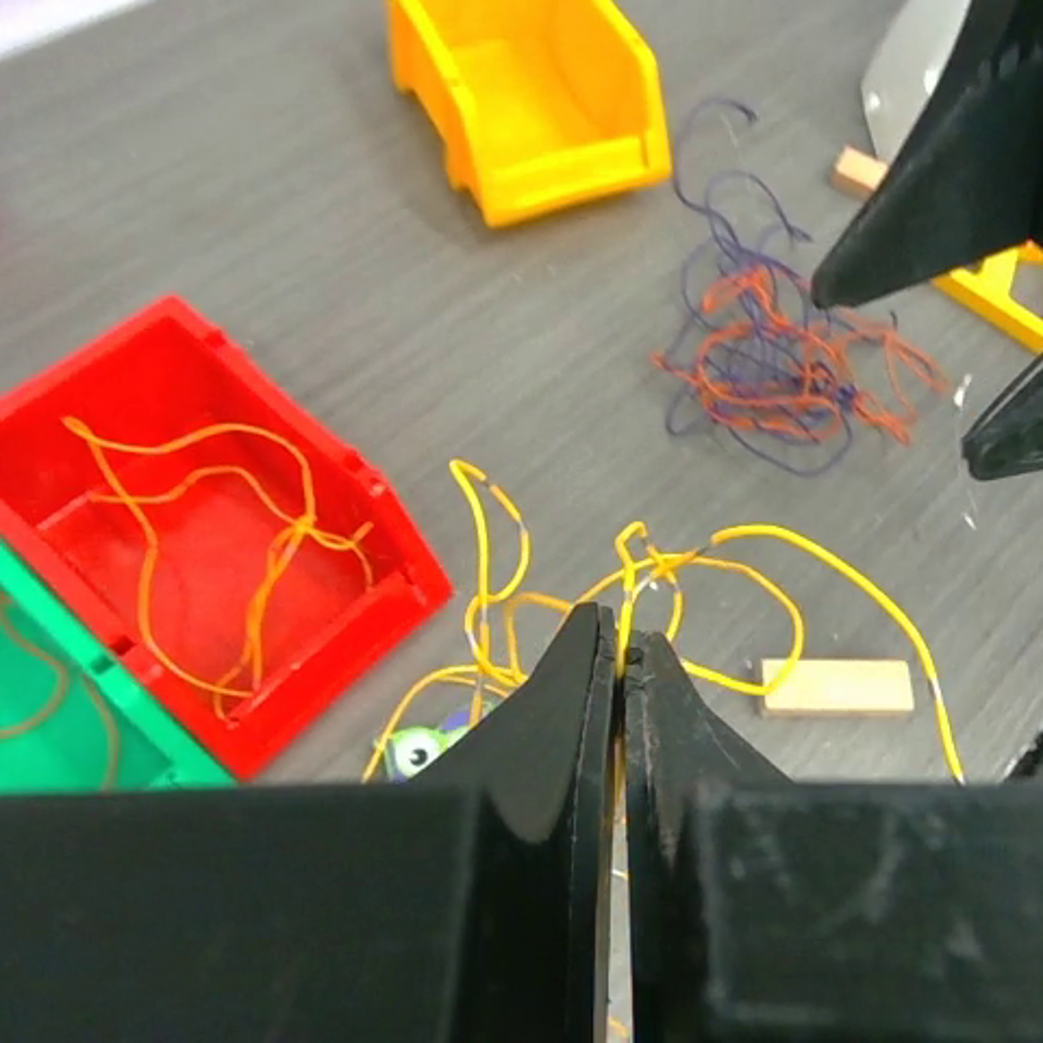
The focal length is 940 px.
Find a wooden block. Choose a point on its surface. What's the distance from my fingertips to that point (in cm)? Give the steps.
Where the fingertips would meet: pixel (618, 639), depth ~ 14.9 cm
Wooden block: pixel (833, 685), depth ~ 45.5 cm
Ahead = object depth - fingertip depth = 45.5 - 14.9 = 30.6 cm
Right of the fingertips ~ 9.7 cm
Down from the fingertips ~ 6.0 cm
Total distance = sqrt(ahead**2 + right**2 + down**2) = sqrt(30.6**2 + 9.7**2 + 6.0**2) = 32.7 cm
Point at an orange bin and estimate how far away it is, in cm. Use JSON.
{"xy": [526, 74], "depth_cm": 62.6}
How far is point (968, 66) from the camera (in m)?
0.264
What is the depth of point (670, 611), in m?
0.475
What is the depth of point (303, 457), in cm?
41.0
